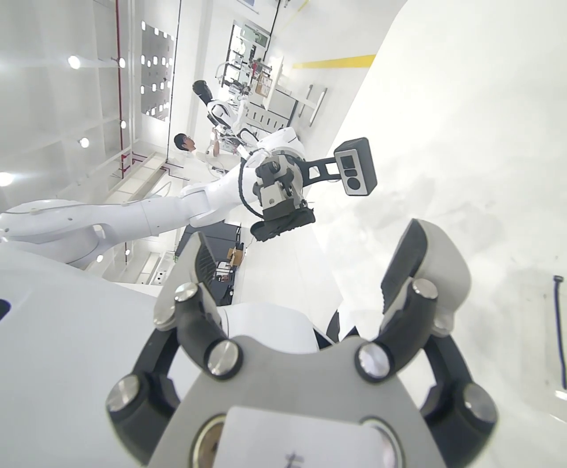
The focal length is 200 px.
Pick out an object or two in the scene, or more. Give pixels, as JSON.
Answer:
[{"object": "loose tie", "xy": [556, 302]}]

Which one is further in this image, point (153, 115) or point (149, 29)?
point (153, 115)

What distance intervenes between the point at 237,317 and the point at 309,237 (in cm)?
174.9

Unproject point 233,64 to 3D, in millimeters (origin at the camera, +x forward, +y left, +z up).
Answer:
(5233, 1785, 4107)

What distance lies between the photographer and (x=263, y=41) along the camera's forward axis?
5207 millimetres

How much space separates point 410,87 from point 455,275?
44.9 cm

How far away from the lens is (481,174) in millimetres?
251

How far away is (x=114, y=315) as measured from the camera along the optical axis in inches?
11.43

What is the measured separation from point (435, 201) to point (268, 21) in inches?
276.14

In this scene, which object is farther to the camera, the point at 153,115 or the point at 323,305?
the point at 153,115

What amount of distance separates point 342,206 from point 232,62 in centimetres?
656.5

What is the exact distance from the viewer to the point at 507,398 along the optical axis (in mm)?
187

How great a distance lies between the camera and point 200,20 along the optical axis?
4.860 meters

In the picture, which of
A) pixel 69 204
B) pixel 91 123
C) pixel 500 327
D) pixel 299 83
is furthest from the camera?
pixel 91 123

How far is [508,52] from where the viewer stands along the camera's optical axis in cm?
25.3

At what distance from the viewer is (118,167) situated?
5.656 metres

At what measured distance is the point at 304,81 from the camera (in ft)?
10.903

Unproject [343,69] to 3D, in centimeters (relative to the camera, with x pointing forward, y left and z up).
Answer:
(220.4, -47.5, 167.2)
